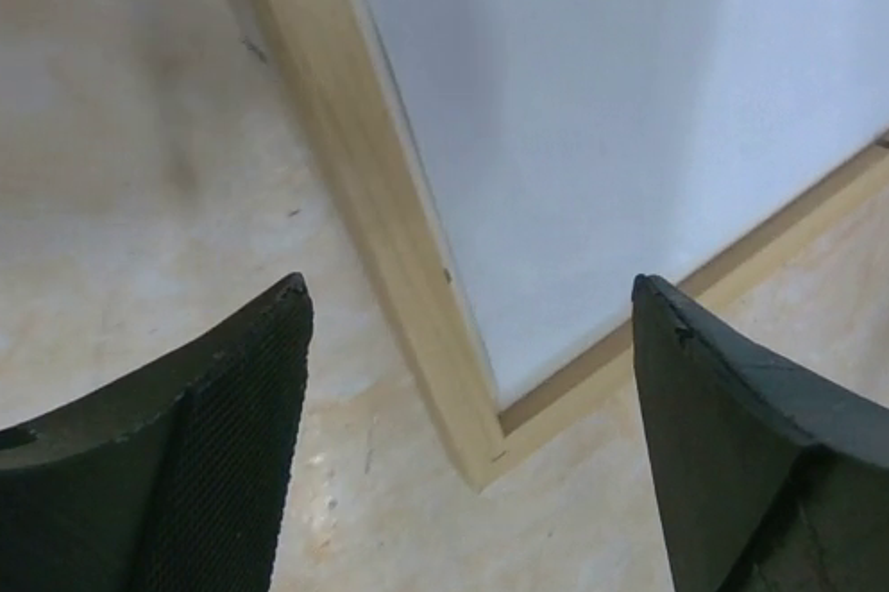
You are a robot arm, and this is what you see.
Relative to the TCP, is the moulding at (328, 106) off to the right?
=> nope
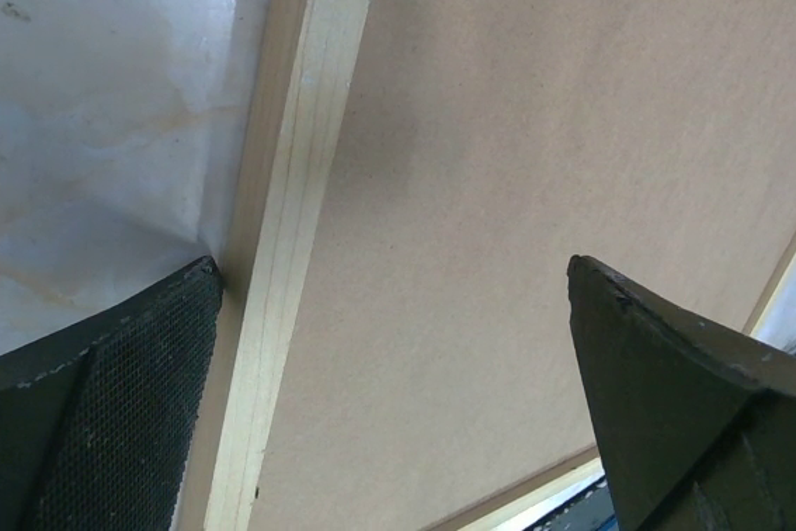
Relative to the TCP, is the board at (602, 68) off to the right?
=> yep
